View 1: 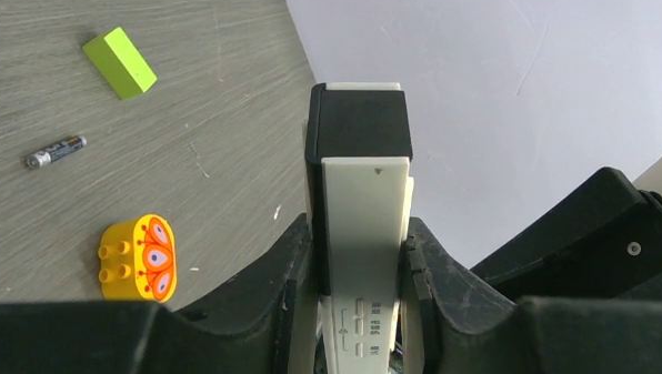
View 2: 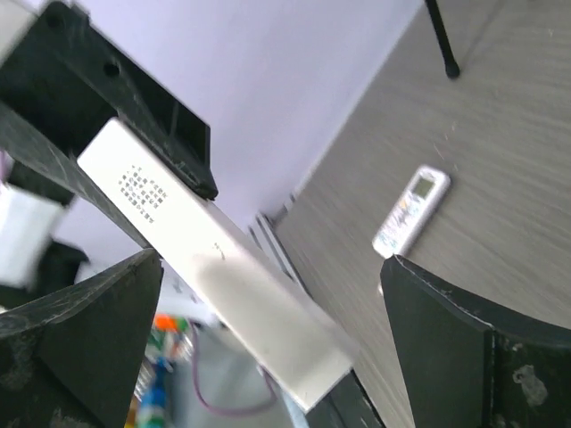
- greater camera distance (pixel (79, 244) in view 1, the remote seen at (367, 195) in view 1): pixel (79, 244) in view 1
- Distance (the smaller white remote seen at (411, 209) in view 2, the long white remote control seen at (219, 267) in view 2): 40.0cm
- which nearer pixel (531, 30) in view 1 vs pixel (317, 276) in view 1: pixel (317, 276) in view 1
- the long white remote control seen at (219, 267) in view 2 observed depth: 15.6cm
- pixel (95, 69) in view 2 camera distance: 18.6cm
